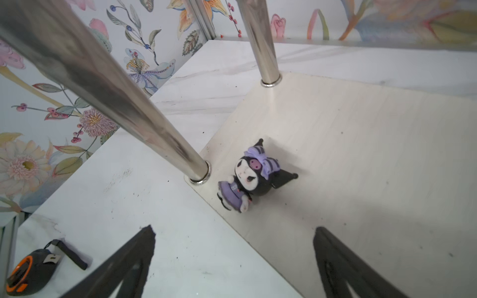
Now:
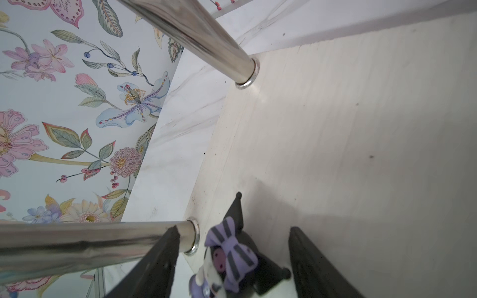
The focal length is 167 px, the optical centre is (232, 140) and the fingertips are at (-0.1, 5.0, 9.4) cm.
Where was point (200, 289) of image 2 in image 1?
[228, 187]
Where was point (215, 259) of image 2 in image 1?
[251, 163]
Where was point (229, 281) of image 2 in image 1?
[264, 172]
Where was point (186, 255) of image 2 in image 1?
[193, 185]
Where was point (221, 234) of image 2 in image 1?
[254, 151]
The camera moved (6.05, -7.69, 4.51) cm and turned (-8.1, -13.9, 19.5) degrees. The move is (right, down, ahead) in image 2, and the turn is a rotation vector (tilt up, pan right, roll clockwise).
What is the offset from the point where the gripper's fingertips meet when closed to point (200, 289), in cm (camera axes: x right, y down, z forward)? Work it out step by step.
Same point in image 1: (228, 187)
Lens distortion: small
Without the rotation = (228, 187) rotated by (8.1, 13.9, -19.5) degrees = (280, 156)
Shift in y = 156 − 289 = -133 px
Pixels from centre = 156 − 140 = 16 px
Depth = (focal length × move down − pixels from centre × move ahead) / shift = (167 × (-7.69) − 16 × 4.51) / (-133) = (-1284.23 − 72.16) / (-133) = -1356.39 / (-133) = 10.2 cm
Right of the camera ≈ -2.0 cm
Down from the camera ≈ 8.5 cm
From the fingertips = (right, down, depth) − fingertips = (-2.0, 8.5, 10.2) − (-0.1, 5.0, 9.4) = (-1.9, 3.5, 0.8) cm
Between the fingers? no
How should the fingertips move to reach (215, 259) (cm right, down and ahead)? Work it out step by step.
Same point in image 1: (251, 163)
Lens distortion: small
Without the rotation = (251, 163) rotated by (8.1, 13.9, -19.5) degrees = (296, 125)
Shift in y = 125 − 259 = -134 px
Pixels from centre = 125 − 140 = -15 px
Depth = (focal length × move down − pixels from centre × move ahead) / shift = (167 × (-7.69) − (-15) × 4.51) / (-134) = (-1284.23 − (-67.65)) / (-134) = -1216.58 / (-134) = 9.1 cm
Right of the camera ≈ -0.9 cm
Down from the camera ≈ 6.0 cm
From the fingertips = (right, down, depth) − fingertips = (-0.9, 6.0, 9.1) − (-0.1, 5.0, 9.4) = (-0.8, 1.0, -0.3) cm
Between the fingers? yes
